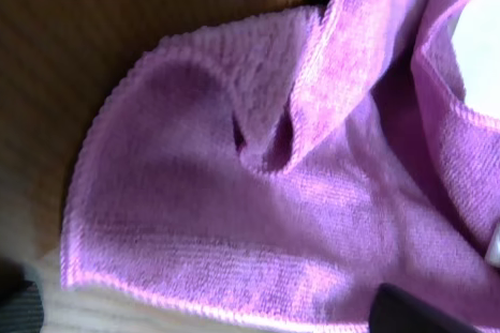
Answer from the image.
Q: how far left right up down to get on the cloth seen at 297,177
A: 0.043 metres right, 0.005 metres up.
Q: How far must the jaws travel forward to reach the level of the cloth?
A: 0.067 metres.
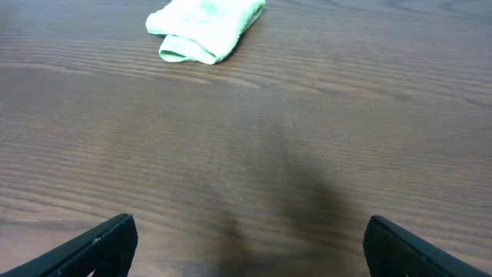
Q: how far left right up down to get on the cloth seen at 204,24
A: 0.060 metres left, 0.063 metres up.
Q: How far must the jaws travel forward to reach the level of the cloth?
A: 0.302 metres.
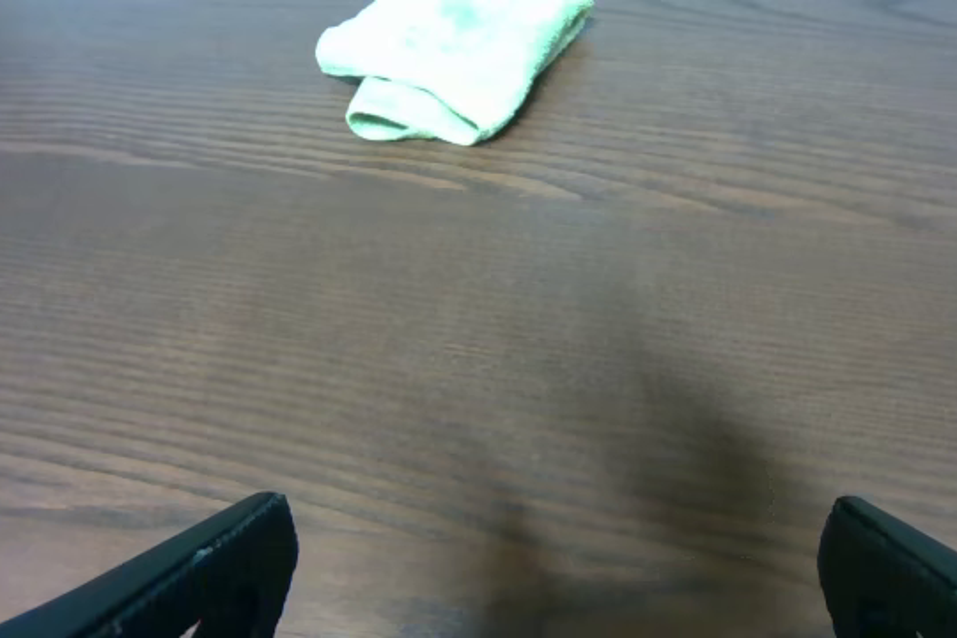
Q: how far left right up down to get on the cloth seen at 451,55
A: 0.060 metres left, 0.063 metres up.
Q: How far must the jaws travel forward to reach the level of the cloth?
A: 0.299 metres.
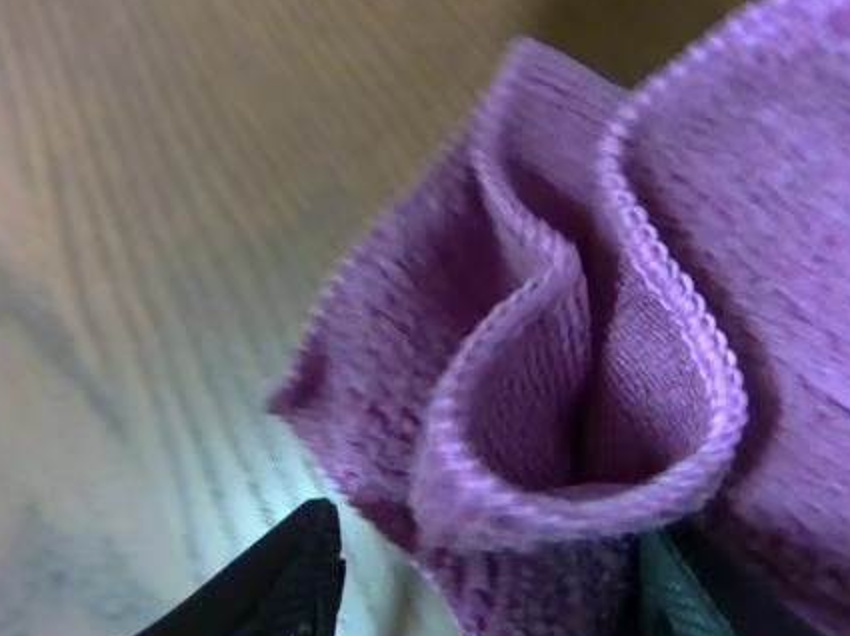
Q: how far left right up down to get on the cloth seen at 825,217
A: 0.044 metres right, 0.048 metres up.
Q: How far must the jaws travel forward to reach the level of the cloth seen at 825,217?
A: 0.010 metres.
